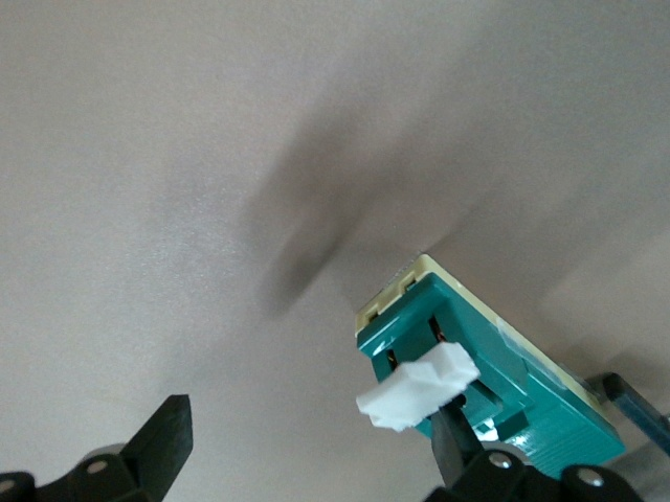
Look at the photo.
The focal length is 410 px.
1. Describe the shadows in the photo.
Soft, blurry dark shadows fall across the pale surface, mostly in the middle and on the right.
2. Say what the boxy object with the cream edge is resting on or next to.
It is on a plain, pale grey surface, next to one of the black gripper fingers.
3. Estimate the true distance between the spot at (x=419, y=389) and point (x=86, y=452). No need to be exact. Tell me briefly.
Around 22cm.
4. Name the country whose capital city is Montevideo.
Montevideo is the capital of Uruguay.
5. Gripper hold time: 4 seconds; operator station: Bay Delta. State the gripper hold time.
The gripper hold time is 4 seconds.
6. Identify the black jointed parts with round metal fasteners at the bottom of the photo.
They are the fingers of the gripper.
